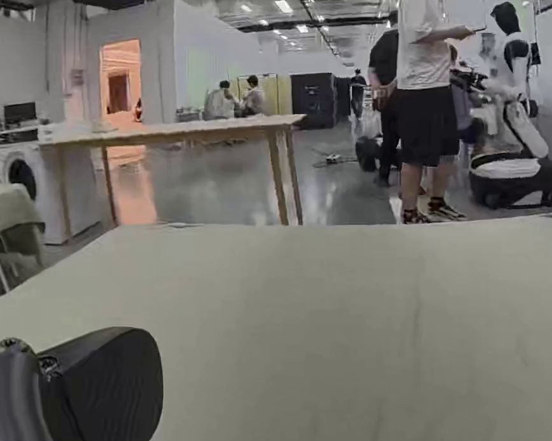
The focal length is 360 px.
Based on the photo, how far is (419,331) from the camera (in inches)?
23.00

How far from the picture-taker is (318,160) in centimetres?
472.7

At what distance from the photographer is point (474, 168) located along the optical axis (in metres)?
2.39

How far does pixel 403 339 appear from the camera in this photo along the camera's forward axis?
0.58m

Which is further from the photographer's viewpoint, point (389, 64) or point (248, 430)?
point (389, 64)

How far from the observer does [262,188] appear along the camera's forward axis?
12.721 ft

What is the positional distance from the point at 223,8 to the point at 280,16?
1.47 m

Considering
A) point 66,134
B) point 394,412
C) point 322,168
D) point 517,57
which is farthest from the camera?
point 322,168

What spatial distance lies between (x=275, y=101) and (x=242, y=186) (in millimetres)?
4277

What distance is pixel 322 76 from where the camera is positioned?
7427 mm

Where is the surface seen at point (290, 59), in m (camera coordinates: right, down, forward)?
(0.218, -3.620, 7.657)

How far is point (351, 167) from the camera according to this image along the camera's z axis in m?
4.20

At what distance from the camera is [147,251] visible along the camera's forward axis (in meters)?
1.09

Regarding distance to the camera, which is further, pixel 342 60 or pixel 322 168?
pixel 342 60

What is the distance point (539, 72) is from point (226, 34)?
700.8 cm

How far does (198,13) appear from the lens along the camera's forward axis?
6.98m

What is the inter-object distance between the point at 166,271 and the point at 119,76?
7931 mm

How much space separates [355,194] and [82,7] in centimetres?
735.1

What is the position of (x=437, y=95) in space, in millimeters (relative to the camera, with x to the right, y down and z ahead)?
(897, -696, 1796)

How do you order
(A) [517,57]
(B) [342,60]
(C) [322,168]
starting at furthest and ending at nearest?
(B) [342,60]
(C) [322,168]
(A) [517,57]

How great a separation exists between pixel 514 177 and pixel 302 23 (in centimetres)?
670.1

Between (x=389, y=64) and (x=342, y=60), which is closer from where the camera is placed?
(x=389, y=64)

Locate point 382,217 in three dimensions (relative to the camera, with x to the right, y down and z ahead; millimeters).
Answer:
(744, -11, 2476)
